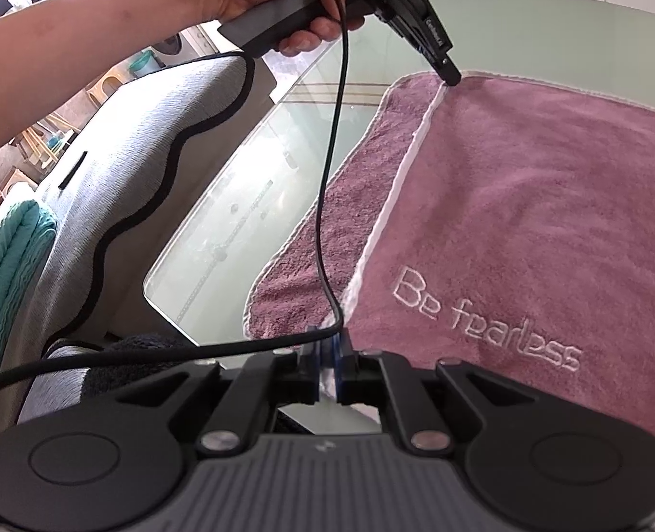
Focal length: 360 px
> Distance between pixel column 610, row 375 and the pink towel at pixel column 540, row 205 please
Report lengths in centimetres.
approx. 11.9 centimetres
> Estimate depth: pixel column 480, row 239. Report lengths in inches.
approx. 8.6 inches
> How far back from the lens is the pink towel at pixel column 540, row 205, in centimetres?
approx. 20.8 centimetres
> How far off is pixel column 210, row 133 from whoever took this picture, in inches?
approx. 30.5 inches
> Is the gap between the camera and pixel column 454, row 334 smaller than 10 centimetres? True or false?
false
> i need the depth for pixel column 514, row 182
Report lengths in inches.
approx. 8.9 inches
